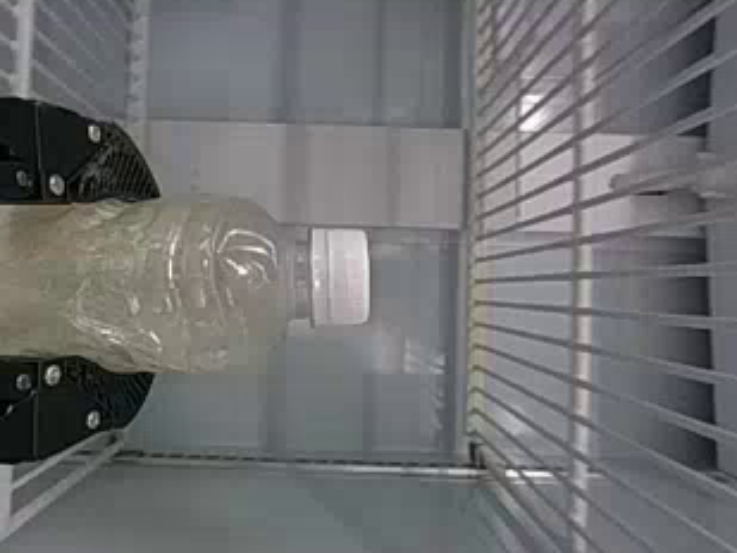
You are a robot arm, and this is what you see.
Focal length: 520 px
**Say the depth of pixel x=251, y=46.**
43.7 cm

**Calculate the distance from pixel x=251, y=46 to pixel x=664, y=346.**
43.4 cm

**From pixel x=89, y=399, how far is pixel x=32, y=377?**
2.1 cm

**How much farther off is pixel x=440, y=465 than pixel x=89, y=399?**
26.4 cm

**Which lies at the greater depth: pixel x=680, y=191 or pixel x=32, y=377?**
Pixel x=680, y=191

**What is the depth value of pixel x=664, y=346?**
45.7 cm

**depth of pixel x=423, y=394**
45.0 cm

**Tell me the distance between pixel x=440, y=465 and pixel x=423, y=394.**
6.6 cm

